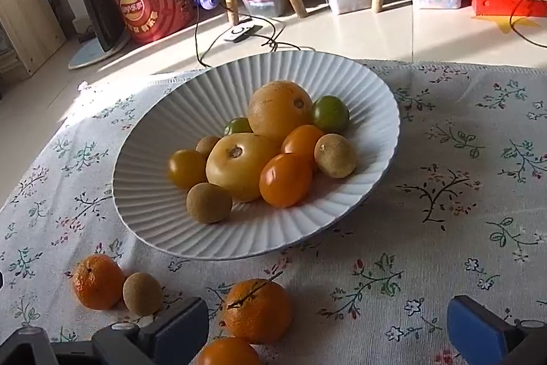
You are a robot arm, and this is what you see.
- To pass between the stemmed tangerine seen at x=257, y=309 and the brown fruit seen at x=142, y=292 without going around either, which side of the stemmed tangerine seen at x=257, y=309 should the fingers skim past, left or right?
- left
- Suppose a robot drags the white ribbed plate seen at x=146, y=208 a little to the left. Relative to the image, is that toward the centre or away from the centre?
- away from the centre
- If the stemmed tangerine seen at x=257, y=309 and the brown fruit seen at x=142, y=292 swapped places, would the stemmed tangerine seen at x=257, y=309 end up farther left in the picture?
- yes
